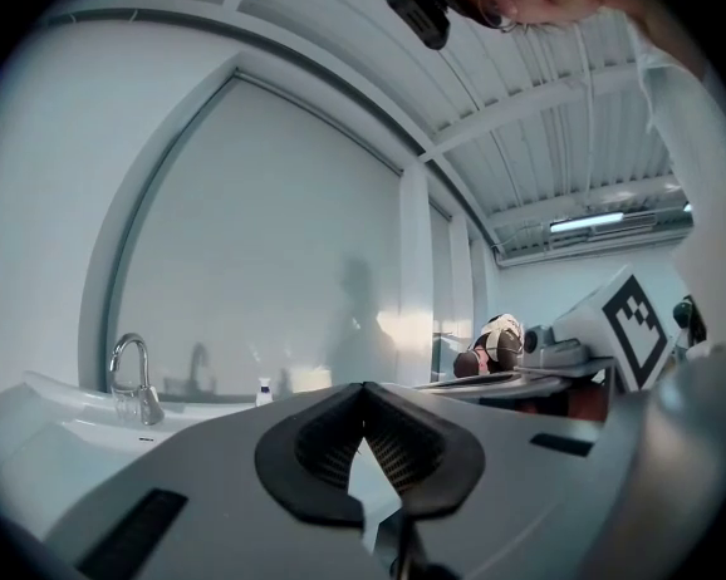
**Question:** please estimate depth for the point at column 329, row 145
**Answer:** about 1.09 m

**Question:** please estimate depth for the point at column 423, row 146
**Answer:** about 1.39 m

**Question:** please estimate depth for the point at column 524, row 256
**Answer:** about 2.84 m

**Question:** please estimate depth for the point at column 456, row 275
**Answer:** about 2.04 m

**Question:** please estimate depth for the point at column 226, row 357
**Answer:** about 0.60 m

